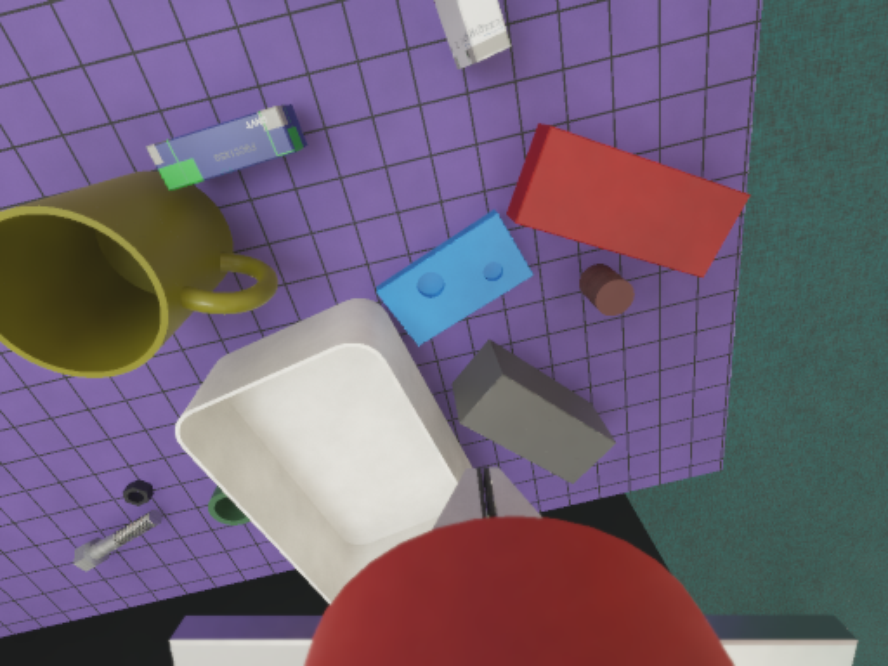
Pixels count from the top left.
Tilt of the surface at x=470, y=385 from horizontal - 90°
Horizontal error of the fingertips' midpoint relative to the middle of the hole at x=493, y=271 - 3.4 cm
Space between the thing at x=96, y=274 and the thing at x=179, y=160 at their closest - 0.4 cm
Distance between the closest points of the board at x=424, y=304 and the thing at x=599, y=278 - 3.4 cm
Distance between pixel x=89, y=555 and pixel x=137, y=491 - 7.1 cm
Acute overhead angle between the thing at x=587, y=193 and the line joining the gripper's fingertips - 18°
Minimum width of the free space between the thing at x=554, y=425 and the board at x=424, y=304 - 2.7 cm
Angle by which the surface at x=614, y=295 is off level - 0°
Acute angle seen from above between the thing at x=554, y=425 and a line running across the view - 36°
